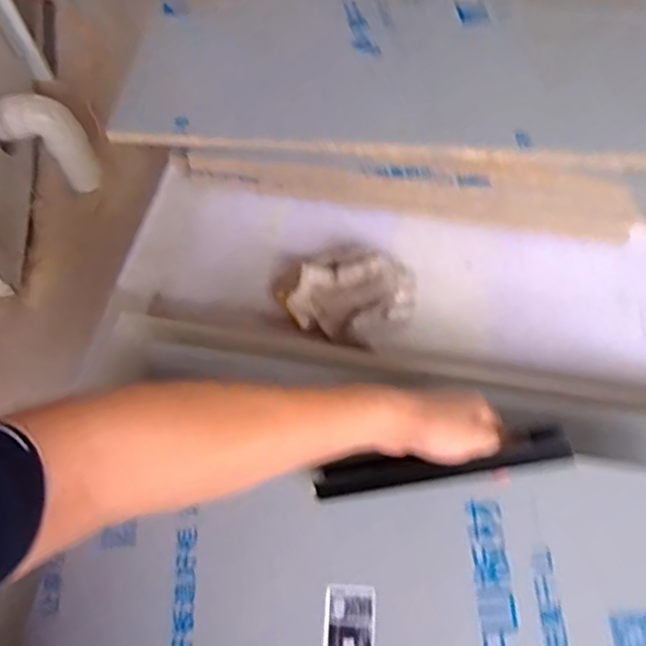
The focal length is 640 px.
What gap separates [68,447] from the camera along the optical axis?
0.356 meters

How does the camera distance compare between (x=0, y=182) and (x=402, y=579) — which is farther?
(x=0, y=182)

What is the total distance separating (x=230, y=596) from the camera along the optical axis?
54.5cm

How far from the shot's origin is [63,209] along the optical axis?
1.921 m

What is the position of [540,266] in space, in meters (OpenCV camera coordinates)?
(0.275, -0.072, 0.813)

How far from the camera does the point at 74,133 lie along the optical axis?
1871mm

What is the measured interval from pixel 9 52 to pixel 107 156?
385mm

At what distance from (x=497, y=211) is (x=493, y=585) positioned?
0.488 m

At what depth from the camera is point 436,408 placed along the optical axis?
1.596 ft

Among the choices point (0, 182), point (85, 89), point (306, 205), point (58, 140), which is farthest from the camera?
point (85, 89)

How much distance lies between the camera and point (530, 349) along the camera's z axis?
772 millimetres

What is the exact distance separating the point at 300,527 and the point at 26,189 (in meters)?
1.549

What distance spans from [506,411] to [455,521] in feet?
0.500

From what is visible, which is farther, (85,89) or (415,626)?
(85,89)

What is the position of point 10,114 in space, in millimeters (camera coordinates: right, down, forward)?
(-839, -558, 1728)

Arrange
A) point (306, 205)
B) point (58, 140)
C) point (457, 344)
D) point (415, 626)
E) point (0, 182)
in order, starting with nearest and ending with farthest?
1. point (415, 626)
2. point (457, 344)
3. point (306, 205)
4. point (0, 182)
5. point (58, 140)

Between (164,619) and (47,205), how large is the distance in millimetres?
1621

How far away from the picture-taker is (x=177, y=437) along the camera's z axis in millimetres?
391

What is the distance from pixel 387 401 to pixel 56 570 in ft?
1.144

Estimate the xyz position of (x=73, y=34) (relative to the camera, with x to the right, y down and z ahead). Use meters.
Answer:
(-0.839, -0.970, 2.164)

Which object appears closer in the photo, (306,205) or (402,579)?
(402,579)

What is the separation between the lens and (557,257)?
81.6cm

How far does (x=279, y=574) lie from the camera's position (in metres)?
0.548
